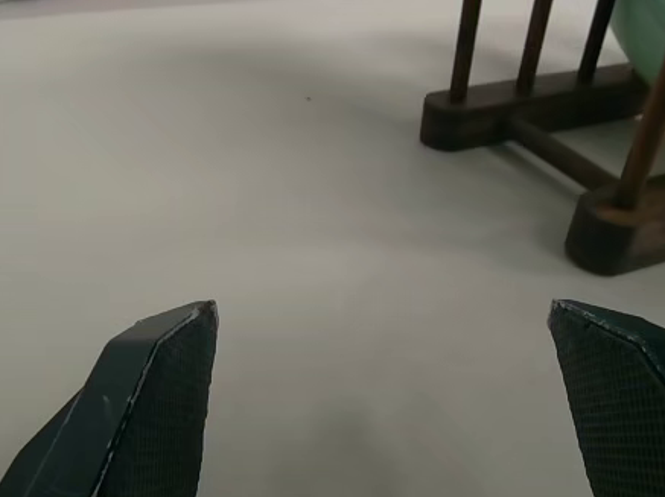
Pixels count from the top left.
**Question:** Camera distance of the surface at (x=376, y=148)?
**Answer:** 25.2 centimetres.

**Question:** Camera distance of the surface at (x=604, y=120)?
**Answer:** 29.0 centimetres.

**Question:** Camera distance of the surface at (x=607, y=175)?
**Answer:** 21.3 centimetres.

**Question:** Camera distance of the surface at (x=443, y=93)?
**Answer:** 25.9 centimetres.

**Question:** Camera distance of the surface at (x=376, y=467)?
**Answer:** 12.4 centimetres.

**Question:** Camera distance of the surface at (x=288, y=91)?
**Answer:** 29.2 centimetres.

